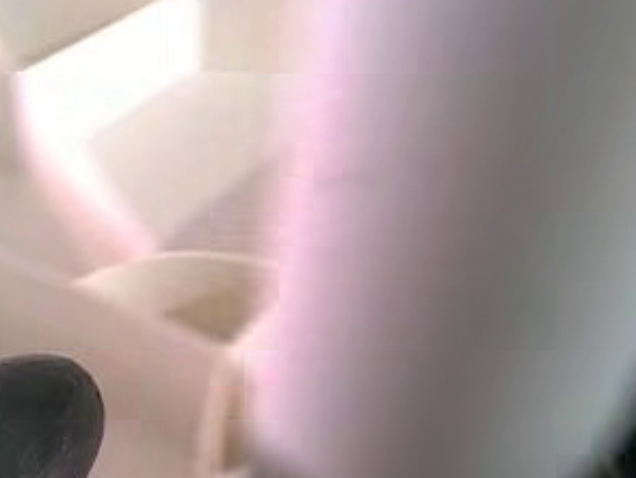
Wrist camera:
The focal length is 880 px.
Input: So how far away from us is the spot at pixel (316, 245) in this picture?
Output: about 66 mm
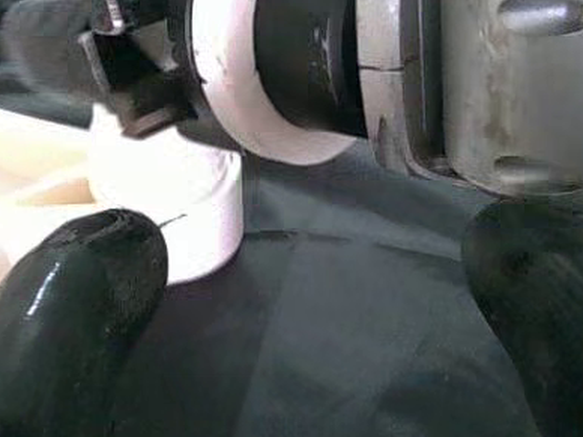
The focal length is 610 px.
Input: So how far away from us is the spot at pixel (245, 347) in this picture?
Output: about 234 mm
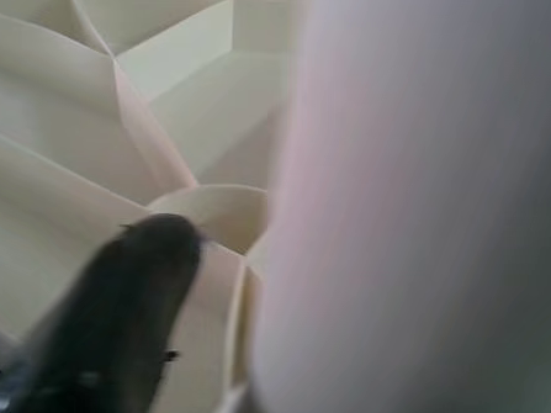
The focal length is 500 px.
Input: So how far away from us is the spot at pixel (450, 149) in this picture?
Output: about 52 mm
